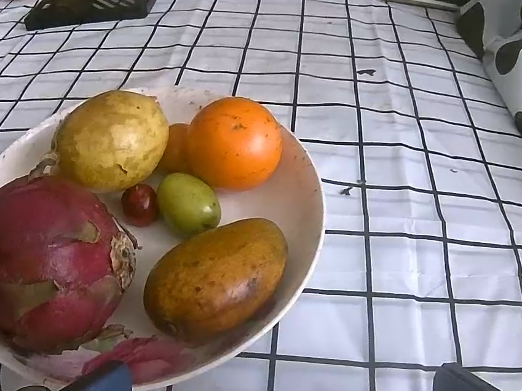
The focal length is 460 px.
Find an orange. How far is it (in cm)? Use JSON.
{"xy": [234, 143], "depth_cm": 22.6}
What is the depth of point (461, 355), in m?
0.22
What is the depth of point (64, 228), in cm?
16.2
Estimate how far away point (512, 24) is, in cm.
36.9
